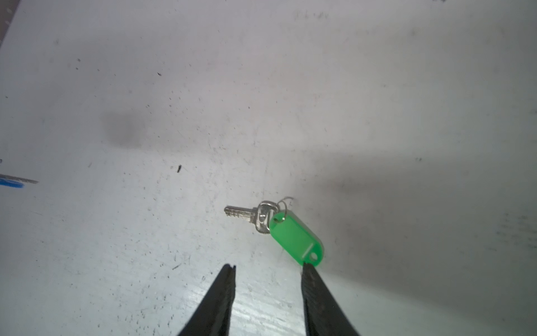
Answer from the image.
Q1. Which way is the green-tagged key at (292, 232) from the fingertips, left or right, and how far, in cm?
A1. Around 2.1 cm to the right.

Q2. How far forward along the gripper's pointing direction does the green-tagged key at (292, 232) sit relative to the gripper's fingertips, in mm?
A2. 54 mm in the pointing direction.

